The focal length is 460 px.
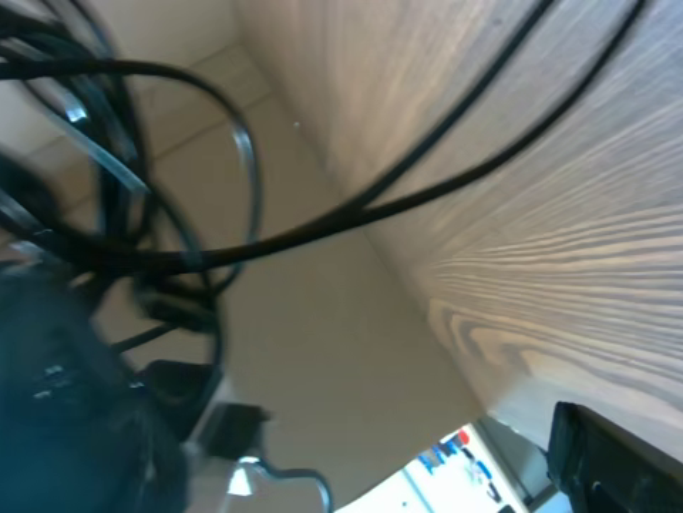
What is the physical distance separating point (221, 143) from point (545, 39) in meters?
0.68

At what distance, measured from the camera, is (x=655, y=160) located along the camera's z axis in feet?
0.61

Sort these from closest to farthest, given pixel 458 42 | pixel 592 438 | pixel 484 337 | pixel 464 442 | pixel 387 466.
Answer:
1. pixel 592 438
2. pixel 458 42
3. pixel 484 337
4. pixel 387 466
5. pixel 464 442

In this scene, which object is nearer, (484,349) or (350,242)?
(484,349)

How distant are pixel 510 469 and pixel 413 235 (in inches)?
74.02

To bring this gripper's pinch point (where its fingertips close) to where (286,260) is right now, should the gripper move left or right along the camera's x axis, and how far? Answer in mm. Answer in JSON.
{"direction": "left", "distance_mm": 94}

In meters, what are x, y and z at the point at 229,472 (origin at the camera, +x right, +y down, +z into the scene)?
(-0.044, 0.086, 0.184)

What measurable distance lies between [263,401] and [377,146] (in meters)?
0.48

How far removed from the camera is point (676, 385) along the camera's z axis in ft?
0.86

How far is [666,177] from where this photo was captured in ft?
0.61

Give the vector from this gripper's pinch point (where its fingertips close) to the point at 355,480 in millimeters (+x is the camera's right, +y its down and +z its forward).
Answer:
(20, 334, 662)

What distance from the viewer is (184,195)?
0.79m

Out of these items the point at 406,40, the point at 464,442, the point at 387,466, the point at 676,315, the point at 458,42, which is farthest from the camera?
the point at 464,442

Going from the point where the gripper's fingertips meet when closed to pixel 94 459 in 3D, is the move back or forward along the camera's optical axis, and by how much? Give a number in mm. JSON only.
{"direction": "back", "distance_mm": 20}

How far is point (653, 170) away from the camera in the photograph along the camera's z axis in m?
0.19

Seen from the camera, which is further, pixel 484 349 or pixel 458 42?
pixel 484 349

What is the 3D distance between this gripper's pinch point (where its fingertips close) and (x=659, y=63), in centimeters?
16.6

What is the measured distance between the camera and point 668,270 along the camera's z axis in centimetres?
21.4

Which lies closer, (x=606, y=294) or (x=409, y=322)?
(x=606, y=294)

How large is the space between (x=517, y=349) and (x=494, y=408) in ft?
0.98

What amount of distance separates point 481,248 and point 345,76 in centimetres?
21.6

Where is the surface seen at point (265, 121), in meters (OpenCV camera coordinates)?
(-0.131, -0.233, 0.804)

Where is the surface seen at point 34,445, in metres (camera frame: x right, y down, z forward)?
(-0.068, 0.042, 0.104)

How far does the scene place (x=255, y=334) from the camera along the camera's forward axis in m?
0.77

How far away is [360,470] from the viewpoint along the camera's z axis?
0.76m

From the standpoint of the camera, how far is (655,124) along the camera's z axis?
0.578 ft

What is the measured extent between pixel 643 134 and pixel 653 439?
251 millimetres
